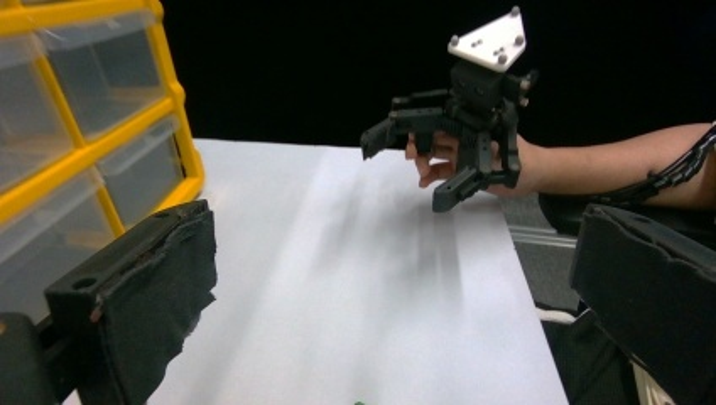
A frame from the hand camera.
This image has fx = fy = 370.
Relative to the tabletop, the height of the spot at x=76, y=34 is 7.7 inches.
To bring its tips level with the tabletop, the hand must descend 7.0 inches.
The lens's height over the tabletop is 9.7 inches.
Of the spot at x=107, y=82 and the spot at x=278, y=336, the spot at x=278, y=336 is lower.
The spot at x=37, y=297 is 1.8 inches above the tabletop.
